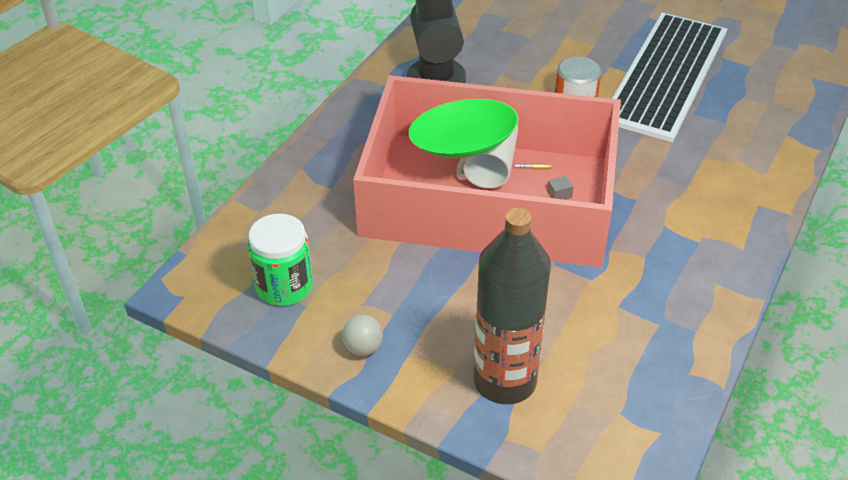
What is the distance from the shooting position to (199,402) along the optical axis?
224.2cm

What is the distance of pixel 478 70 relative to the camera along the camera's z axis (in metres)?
1.939

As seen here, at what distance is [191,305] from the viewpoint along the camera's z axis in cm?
154.0

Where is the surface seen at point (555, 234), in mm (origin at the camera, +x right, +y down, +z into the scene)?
(195, -8, 1557)

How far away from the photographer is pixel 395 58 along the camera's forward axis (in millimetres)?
1967

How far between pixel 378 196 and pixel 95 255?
122.8 cm

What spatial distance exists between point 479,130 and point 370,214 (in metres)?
0.230

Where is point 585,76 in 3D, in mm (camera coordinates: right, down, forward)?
(269, -272, 1743)

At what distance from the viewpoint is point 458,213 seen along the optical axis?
156.3cm

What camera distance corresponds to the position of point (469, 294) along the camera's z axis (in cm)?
155.2

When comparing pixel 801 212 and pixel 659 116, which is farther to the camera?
pixel 659 116

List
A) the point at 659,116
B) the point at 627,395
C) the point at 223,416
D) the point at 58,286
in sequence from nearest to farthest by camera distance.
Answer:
the point at 627,395
the point at 659,116
the point at 223,416
the point at 58,286

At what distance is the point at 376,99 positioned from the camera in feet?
6.169

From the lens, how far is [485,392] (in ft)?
4.633

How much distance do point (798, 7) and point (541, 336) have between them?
1106 millimetres

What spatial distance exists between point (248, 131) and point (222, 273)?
134.9cm

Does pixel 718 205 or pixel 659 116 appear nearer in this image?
pixel 718 205
